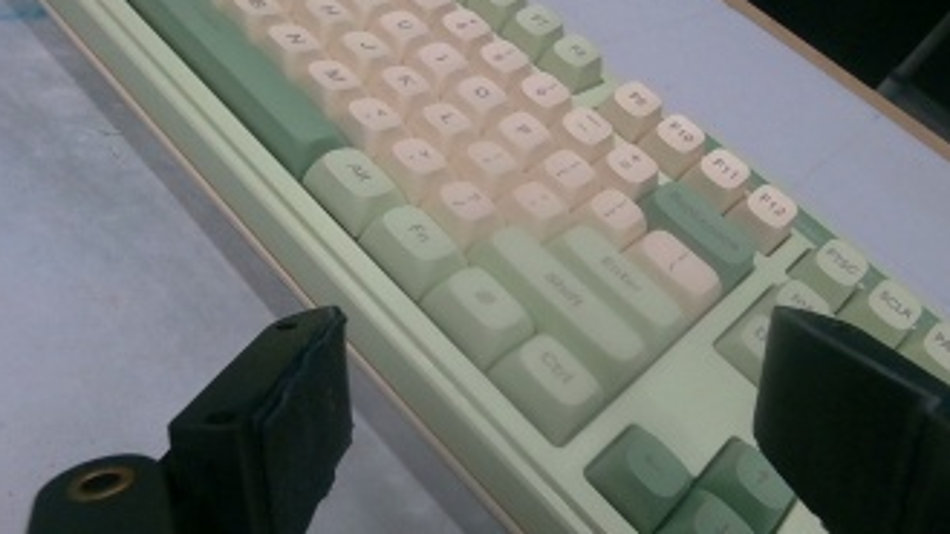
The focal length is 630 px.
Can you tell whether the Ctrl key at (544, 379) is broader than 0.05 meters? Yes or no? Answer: no
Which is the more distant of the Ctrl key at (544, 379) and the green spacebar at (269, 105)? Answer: The green spacebar lies farther out.
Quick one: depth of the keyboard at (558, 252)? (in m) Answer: Looks like 0.166 meters.
